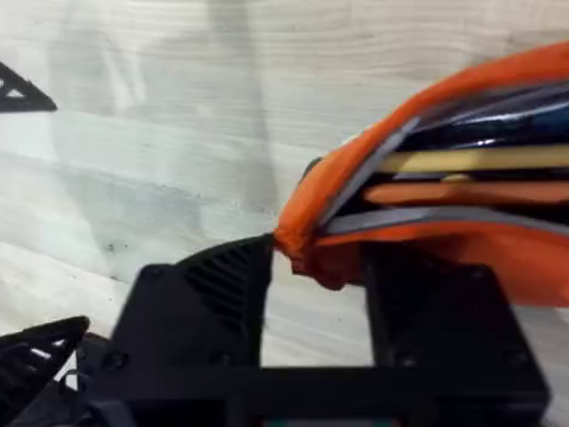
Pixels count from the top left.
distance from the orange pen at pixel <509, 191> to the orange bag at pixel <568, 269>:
4.3 centimetres.
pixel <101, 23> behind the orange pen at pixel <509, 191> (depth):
13.0 centimetres.
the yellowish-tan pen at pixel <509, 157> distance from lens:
20.3 centimetres.
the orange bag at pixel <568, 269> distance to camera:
18.5 centimetres.
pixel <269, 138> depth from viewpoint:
28.6 centimetres.
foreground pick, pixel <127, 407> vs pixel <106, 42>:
Pixel <127, 407>.
